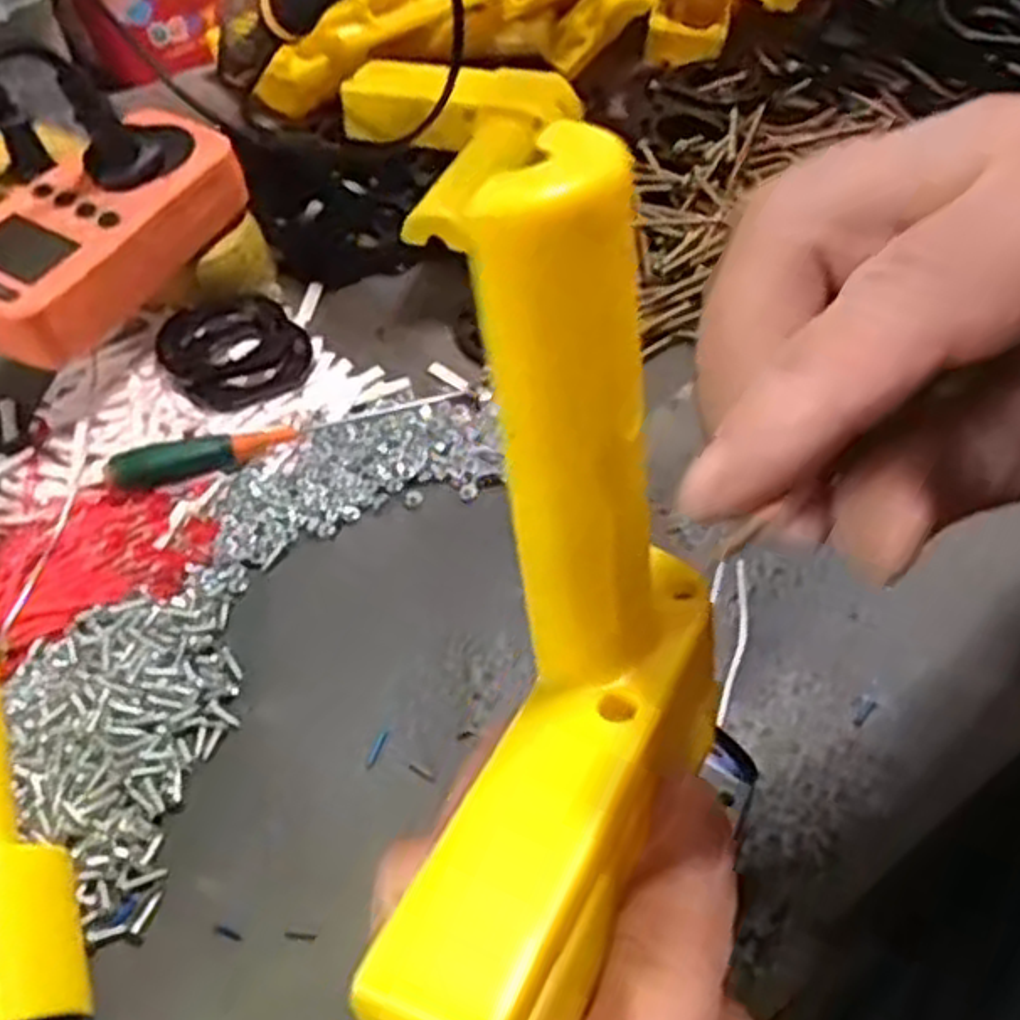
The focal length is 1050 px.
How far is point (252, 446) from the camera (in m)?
0.42
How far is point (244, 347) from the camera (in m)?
0.46
